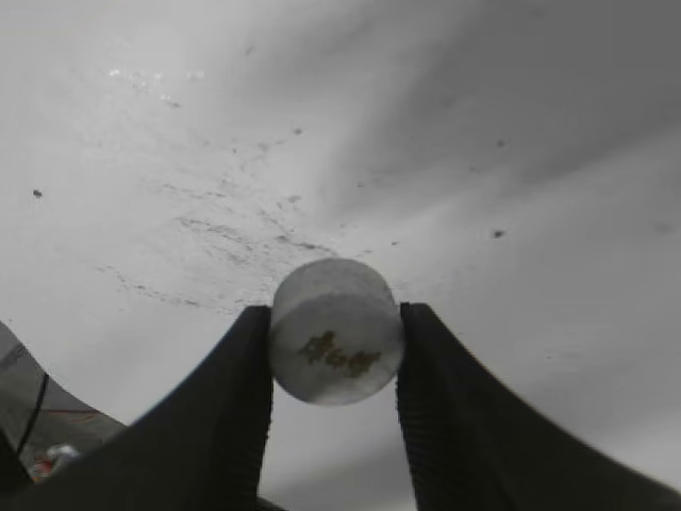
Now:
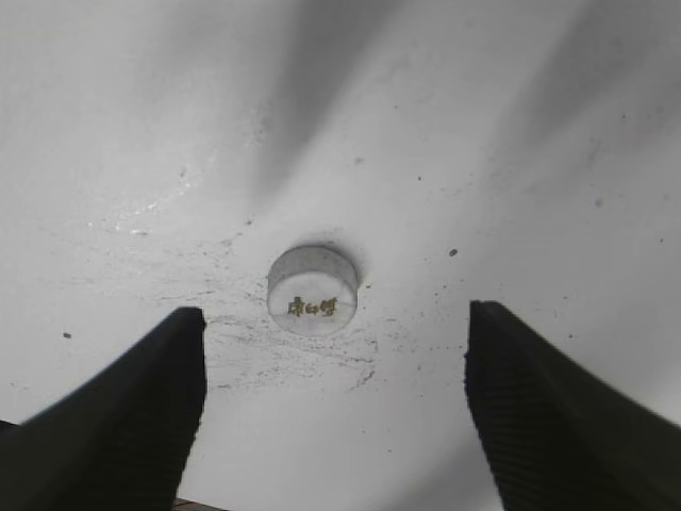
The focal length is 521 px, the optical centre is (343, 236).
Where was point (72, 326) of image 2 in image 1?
[50, 186]
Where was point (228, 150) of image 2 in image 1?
[311, 39]
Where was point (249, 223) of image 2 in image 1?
[297, 132]
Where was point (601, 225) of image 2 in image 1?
[652, 252]
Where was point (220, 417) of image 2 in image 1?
[175, 335]
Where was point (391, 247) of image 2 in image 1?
[435, 208]
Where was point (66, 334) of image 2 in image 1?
[36, 192]
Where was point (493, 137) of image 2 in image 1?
[595, 124]
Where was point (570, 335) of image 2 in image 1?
[567, 355]
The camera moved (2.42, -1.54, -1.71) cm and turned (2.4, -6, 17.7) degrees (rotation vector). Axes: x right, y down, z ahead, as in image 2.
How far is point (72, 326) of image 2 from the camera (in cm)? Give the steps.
Same point in image 1: (50, 186)
Lens distortion: small
With the camera's turn undone = (50, 186) rotated by (-2.4, 6, -17.7) degrees = (119, 288)
Shift in x = 119 - 72 = 47 px
Pixels from centre = 119 - 343 = -224 px
Depth = (focal length × move right - pixels from centre × move ahead) / shift = (521 × 2.42 - (-224) × (-1.71)) / 47 = (1260.82 - 383.04) / 47 = 877.78 / 47 = 18.7 cm
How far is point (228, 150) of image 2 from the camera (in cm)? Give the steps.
Same point in image 1: (311, 39)
Lens distortion: small
With the camera's turn undone = (311, 39) rotated by (-2.4, 6, -17.7) degrees = (311, 75)
Shift in x = 311 - 228 = 83 px
Pixels from centre = 311 - 343 = -32 px
Depth = (focal length × move right - pixels from centre × move ahead) / shift = (521 × 2.42 - (-32) × (-1.71)) / 83 = (1260.82 - 54.72) / 83 = 1206.1 / 83 = 14.5 cm
